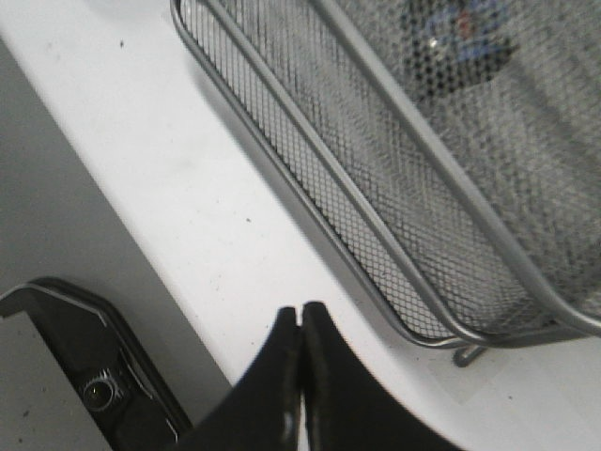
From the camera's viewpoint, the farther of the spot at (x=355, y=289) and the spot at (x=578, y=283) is the spot at (x=355, y=289).
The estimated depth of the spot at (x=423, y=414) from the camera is 0.264 meters.
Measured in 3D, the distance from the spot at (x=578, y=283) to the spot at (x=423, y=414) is 0.172 meters.
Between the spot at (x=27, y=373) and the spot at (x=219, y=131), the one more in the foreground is the spot at (x=219, y=131).
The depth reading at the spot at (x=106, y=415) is 0.788 meters.
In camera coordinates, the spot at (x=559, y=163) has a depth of 0.130 meters.
